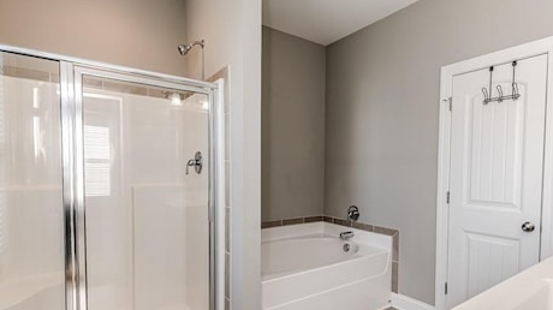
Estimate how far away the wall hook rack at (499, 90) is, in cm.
212.9
